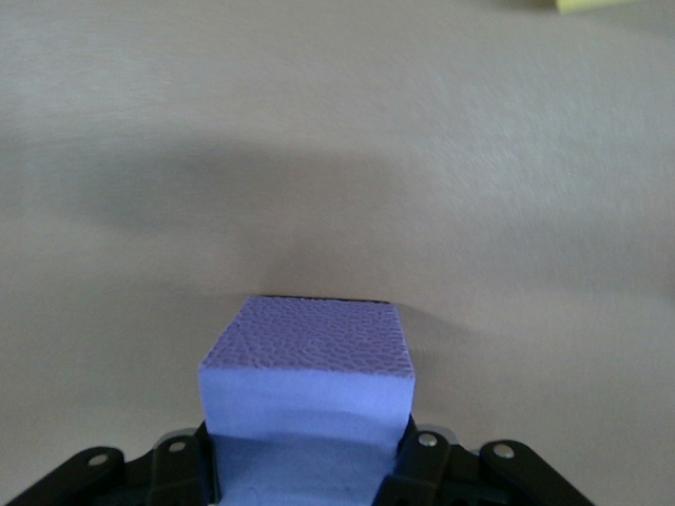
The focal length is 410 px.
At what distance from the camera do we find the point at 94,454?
0.347 feet

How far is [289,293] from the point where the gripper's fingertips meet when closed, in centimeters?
4.5

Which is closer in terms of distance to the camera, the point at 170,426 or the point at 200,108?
the point at 200,108

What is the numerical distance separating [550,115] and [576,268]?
0.201 ft

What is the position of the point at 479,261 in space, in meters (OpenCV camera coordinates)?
(0.056, 0.003, 0.164)

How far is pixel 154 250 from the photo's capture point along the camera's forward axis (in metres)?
0.168

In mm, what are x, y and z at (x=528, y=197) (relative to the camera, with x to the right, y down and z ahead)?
(74, -22, 158)

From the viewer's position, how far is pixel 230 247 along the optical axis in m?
0.167

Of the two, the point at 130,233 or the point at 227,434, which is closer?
the point at 227,434

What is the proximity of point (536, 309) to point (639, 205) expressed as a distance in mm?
56

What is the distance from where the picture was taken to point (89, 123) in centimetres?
15.8

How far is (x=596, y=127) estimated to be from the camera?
152 mm

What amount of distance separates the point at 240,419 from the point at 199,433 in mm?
19

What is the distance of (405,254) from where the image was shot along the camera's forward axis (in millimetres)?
165

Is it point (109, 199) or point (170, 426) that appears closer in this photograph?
point (109, 199)

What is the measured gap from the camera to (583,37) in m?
0.145

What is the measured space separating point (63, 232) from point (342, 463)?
5.66 inches

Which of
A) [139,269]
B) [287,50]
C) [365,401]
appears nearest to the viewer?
[365,401]

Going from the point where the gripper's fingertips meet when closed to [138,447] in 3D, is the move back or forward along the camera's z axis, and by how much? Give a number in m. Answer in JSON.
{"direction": "forward", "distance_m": 0.025}

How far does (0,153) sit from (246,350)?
0.134 m

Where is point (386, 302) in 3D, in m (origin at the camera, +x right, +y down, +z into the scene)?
(0.019, 0.020, 0.170)

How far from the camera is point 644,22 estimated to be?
144 millimetres

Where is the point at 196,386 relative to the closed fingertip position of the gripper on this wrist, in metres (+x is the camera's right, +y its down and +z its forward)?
(-0.053, -0.001, 0.017)

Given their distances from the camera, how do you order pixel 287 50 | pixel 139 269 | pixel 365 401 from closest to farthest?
pixel 365 401, pixel 287 50, pixel 139 269

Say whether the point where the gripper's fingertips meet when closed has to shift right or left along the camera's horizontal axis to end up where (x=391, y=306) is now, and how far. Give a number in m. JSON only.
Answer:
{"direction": "right", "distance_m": 0.032}

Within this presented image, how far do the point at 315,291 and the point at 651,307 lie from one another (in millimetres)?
138

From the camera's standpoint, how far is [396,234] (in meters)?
0.163
